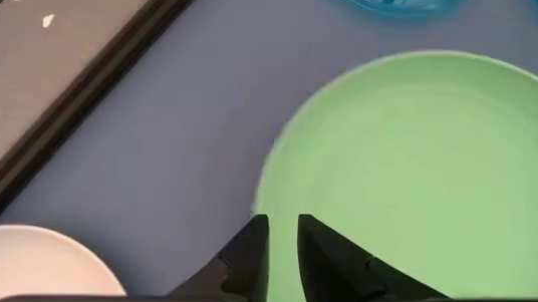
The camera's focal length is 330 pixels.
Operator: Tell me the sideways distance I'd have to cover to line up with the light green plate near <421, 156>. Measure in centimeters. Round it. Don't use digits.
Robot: right: twelve centimetres
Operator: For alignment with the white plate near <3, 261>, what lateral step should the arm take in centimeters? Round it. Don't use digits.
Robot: left: twenty centimetres
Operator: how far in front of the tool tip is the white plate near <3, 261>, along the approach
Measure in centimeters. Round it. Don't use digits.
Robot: eleven centimetres
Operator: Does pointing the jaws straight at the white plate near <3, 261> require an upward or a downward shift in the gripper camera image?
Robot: down
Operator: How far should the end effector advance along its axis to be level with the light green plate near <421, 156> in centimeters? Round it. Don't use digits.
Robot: fifteen centimetres
